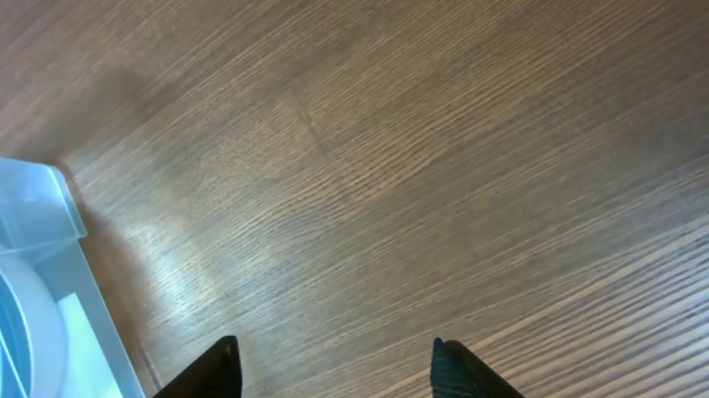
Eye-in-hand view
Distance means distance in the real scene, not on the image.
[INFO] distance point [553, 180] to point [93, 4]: 38.0 centimetres
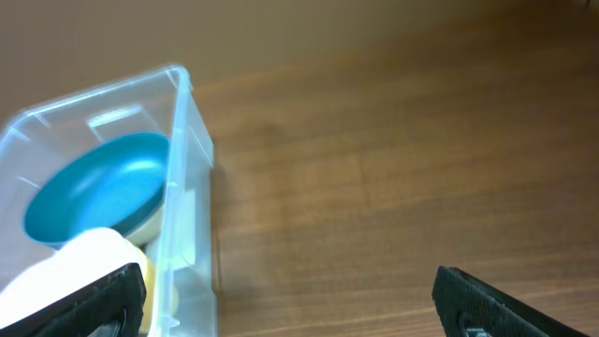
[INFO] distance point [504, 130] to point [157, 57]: 61.8 centimetres
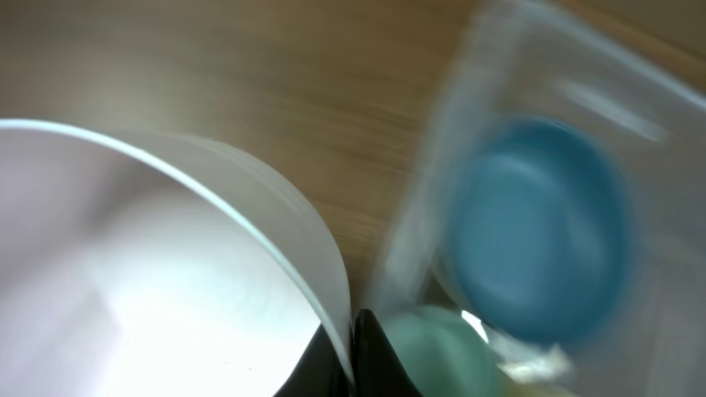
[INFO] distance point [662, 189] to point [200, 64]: 50.0 centimetres
